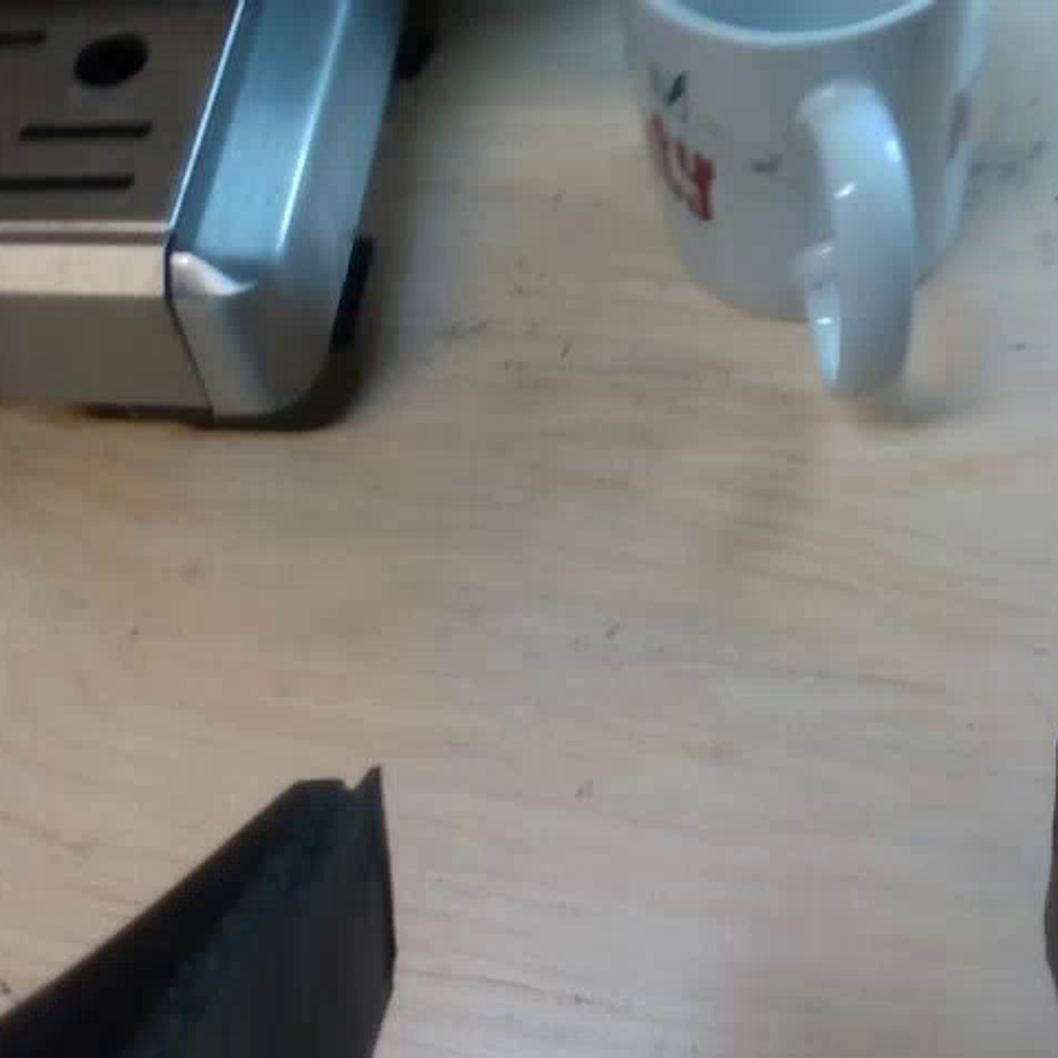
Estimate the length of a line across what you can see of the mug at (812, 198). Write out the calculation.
True size ≈ 7.5 cm
Edges: (664, 198), (962, 198)
Size in the image = 962 − 664 = 298 px
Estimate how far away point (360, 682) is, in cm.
31.9
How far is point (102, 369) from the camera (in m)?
0.339
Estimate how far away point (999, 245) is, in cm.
35.8
